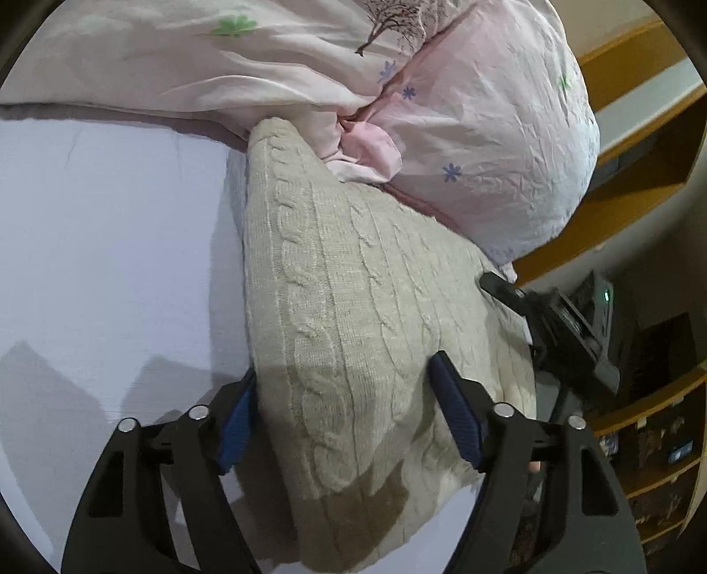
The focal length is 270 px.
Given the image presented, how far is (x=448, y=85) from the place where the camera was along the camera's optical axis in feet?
0.619

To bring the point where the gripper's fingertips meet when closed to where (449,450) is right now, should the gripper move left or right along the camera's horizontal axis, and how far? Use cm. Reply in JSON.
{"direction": "right", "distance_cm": 4.9}

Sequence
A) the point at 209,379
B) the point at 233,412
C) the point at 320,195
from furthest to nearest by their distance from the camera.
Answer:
1. the point at 320,195
2. the point at 209,379
3. the point at 233,412

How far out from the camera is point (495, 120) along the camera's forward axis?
198 millimetres

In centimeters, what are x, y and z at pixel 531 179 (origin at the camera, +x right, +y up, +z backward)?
(21.8, 13.7, -25.9)

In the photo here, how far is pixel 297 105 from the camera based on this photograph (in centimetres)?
14.8

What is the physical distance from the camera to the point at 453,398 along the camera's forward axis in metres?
0.094

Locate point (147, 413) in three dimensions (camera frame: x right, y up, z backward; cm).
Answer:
(-7.6, -4.5, -7.5)

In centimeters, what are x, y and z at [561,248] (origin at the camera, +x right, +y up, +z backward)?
(165.8, 35.2, -168.1)

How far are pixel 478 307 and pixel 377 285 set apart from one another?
108 millimetres

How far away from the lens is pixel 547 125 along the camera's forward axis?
0.667 feet

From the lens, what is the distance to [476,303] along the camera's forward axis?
190 mm

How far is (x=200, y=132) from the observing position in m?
0.141

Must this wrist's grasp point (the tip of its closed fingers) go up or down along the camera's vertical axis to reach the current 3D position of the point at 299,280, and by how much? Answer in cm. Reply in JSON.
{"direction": "up", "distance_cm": 4.0}

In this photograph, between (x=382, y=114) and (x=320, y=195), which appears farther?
(x=382, y=114)

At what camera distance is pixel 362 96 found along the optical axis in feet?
0.609

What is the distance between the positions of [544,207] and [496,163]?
15.1cm

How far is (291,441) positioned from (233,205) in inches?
4.88

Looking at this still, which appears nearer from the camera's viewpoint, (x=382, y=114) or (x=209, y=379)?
(x=209, y=379)

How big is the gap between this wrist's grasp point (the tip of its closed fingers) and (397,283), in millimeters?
46

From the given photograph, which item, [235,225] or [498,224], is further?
[498,224]

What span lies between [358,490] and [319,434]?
0.095 feet

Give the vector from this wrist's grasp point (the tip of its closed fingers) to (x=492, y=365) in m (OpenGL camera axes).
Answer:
(0.099, -0.016, -0.039)

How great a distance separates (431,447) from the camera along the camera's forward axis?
0.359 ft

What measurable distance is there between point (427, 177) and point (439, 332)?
18.3cm

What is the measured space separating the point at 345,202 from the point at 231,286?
0.228 ft

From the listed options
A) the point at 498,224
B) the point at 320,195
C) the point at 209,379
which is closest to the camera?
the point at 209,379
